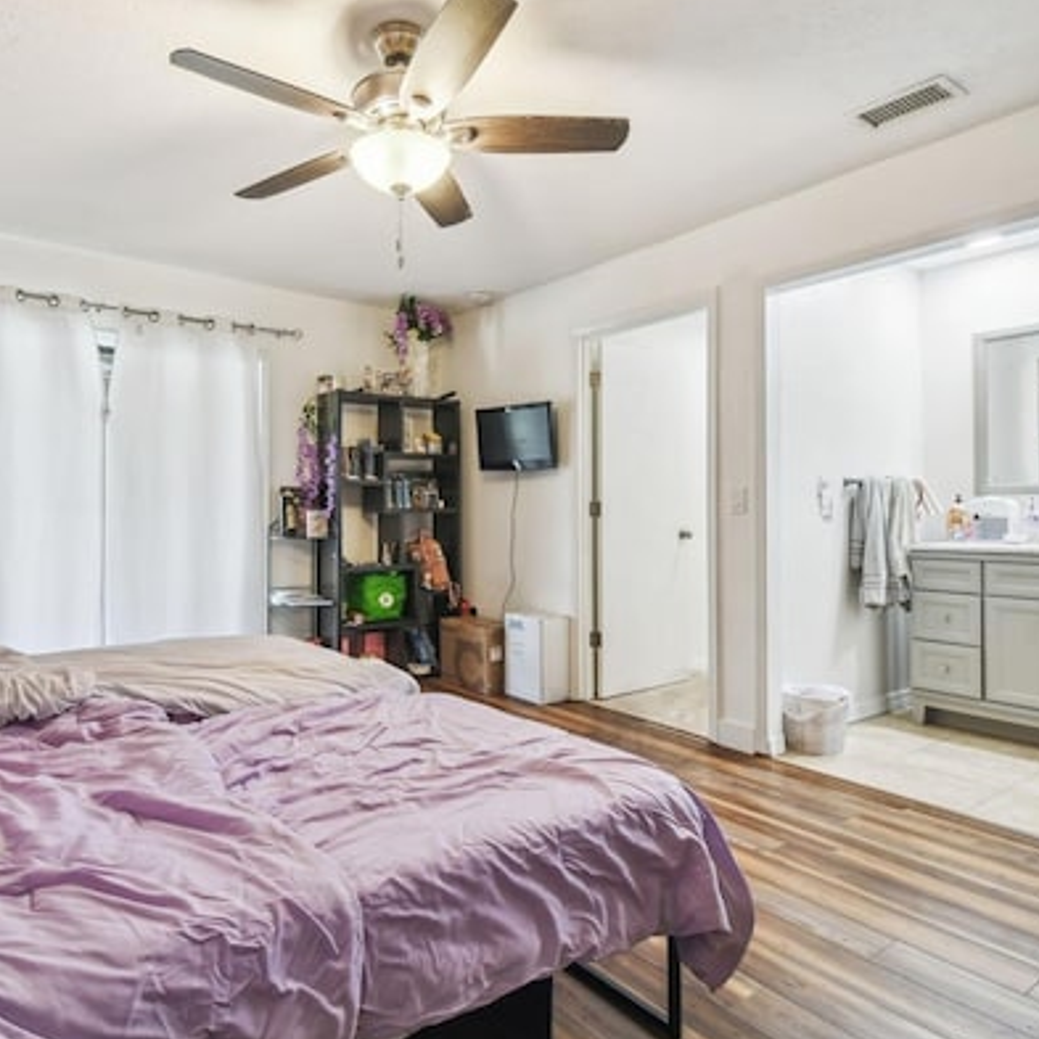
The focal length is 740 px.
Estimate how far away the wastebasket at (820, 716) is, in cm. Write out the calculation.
Edge pixels: (816, 684), (816, 756)
Real size: about 33.0 cm
Size in the image = 756 - 684 = 72 px
Depth = focal length * real size / size in the image = 740 * 33.0 / 72 = 339.2 cm
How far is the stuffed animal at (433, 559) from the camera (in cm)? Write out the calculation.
Edge pixels: (421, 534), (444, 593)
Real size: about 41.4 cm
Size in the image = sqrt((444 - 421)^2 + (593 - 534)^2) = 63 px
Depth = focal length * real size / size in the image = 740 * 41.4 / 63 = 486.3 cm
